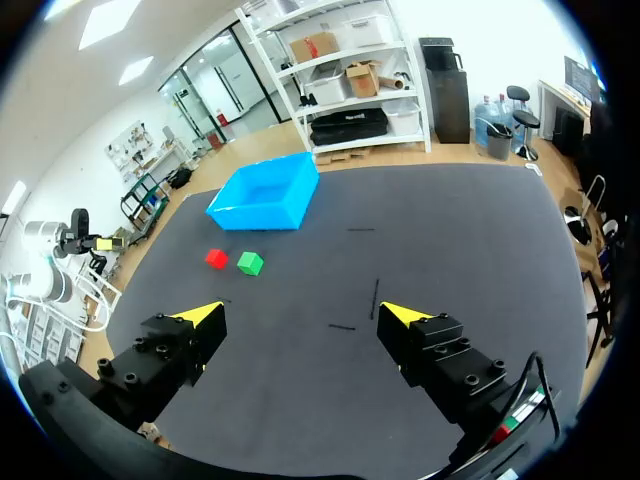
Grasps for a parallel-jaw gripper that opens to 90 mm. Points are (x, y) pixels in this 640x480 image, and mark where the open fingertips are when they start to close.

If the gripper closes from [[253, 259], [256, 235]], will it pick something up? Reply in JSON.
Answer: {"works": false, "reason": "finger_hits_object"}

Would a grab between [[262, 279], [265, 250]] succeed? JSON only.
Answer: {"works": false, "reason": "slips"}

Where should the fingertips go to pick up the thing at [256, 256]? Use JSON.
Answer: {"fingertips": [[235, 277], [271, 255]]}

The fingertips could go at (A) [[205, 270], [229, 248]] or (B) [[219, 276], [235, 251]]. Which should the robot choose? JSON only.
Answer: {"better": "A", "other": "misses"}

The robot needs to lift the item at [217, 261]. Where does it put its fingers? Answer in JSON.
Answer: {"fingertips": [[212, 273], [227, 249]]}

